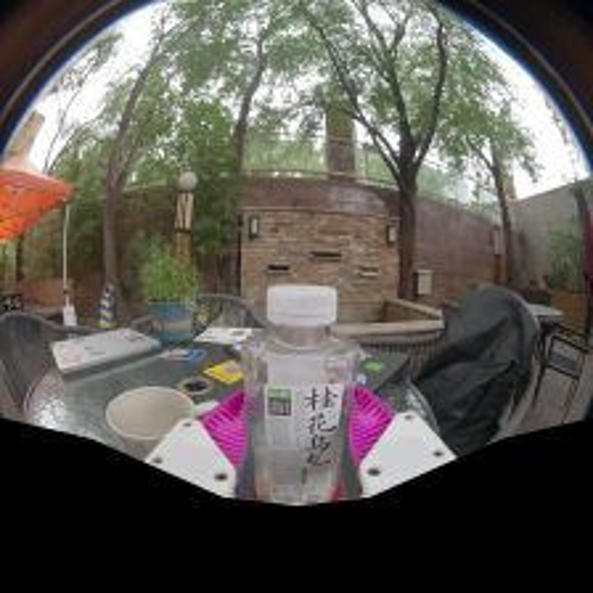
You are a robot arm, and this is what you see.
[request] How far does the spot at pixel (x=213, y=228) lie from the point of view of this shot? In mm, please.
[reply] approx. 2704 mm
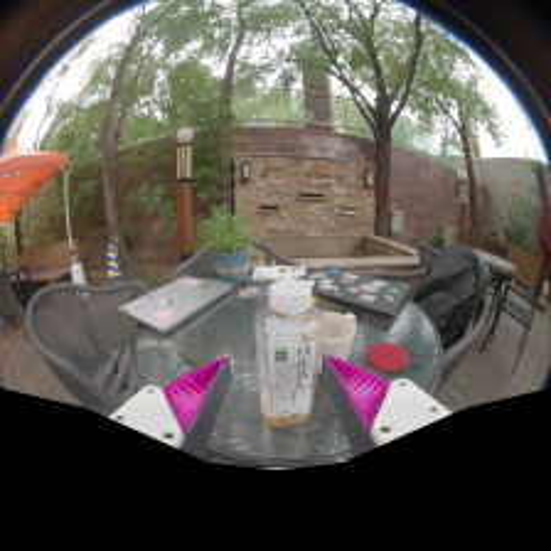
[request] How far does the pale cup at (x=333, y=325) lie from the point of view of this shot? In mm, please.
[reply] approx. 361 mm
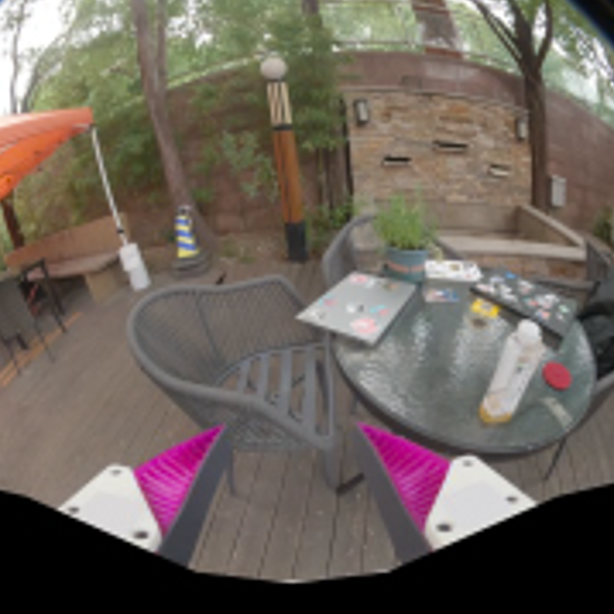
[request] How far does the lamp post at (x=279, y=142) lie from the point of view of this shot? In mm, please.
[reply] approx. 2341 mm
